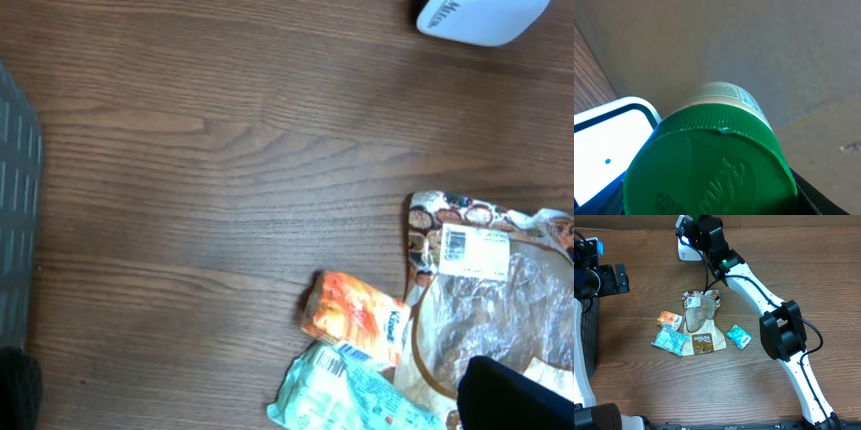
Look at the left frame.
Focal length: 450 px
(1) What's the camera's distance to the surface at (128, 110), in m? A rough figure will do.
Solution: I'd estimate 0.35 meters.
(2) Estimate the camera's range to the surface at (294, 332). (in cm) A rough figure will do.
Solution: Around 36 centimeters.
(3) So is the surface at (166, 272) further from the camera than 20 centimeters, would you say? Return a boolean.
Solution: true
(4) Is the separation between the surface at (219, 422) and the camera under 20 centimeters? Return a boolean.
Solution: false
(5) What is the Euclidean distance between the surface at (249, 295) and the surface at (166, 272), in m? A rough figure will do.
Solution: About 0.07 meters.
